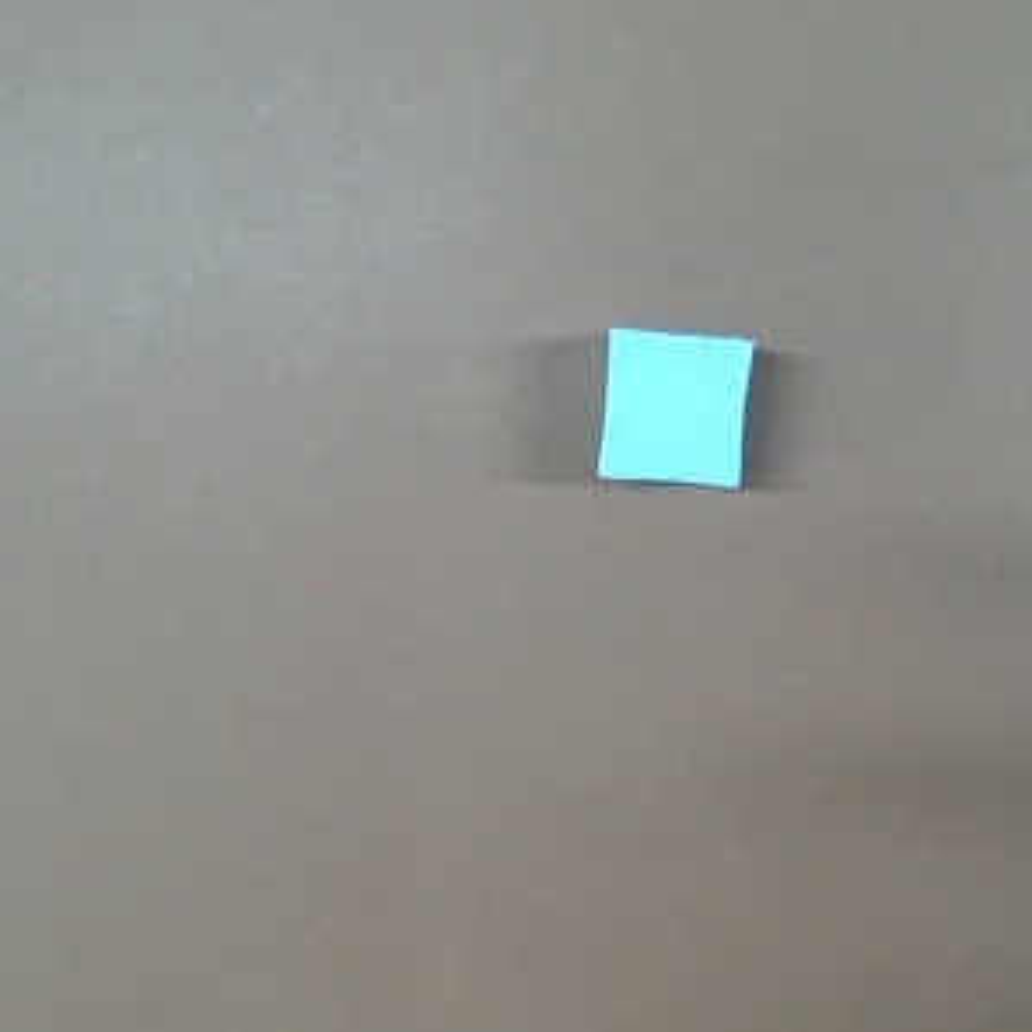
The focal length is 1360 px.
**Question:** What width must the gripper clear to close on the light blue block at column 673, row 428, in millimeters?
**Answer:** 55 mm

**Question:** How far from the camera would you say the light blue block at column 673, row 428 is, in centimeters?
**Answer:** 55.1 cm

